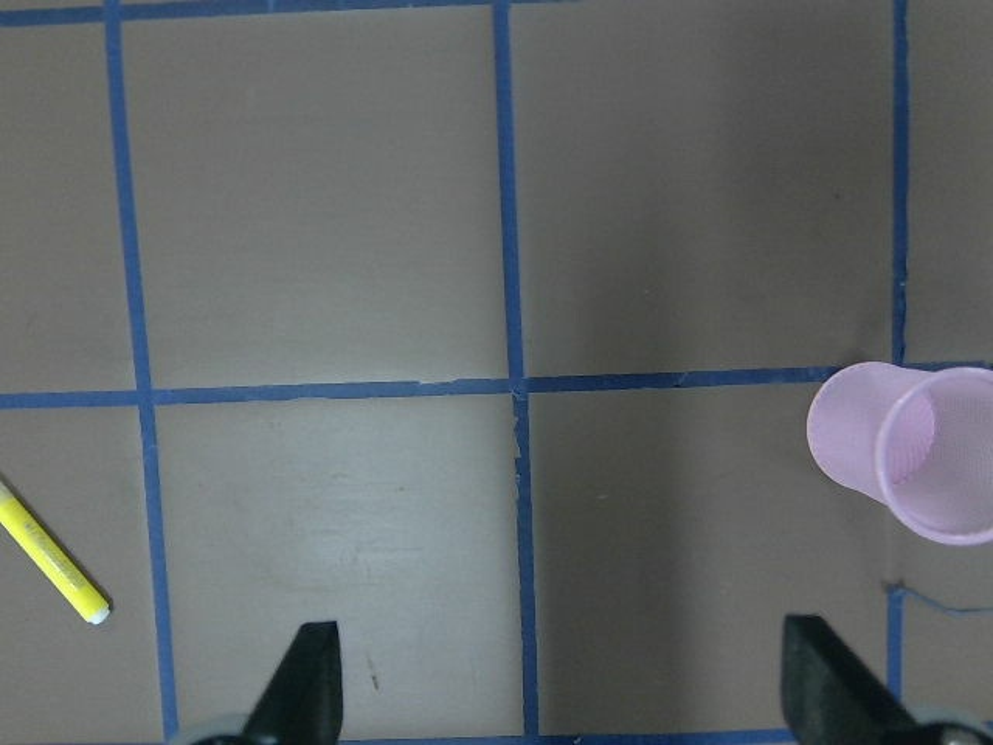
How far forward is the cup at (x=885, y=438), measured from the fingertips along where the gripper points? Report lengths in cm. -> 21.2
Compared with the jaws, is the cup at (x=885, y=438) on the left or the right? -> right
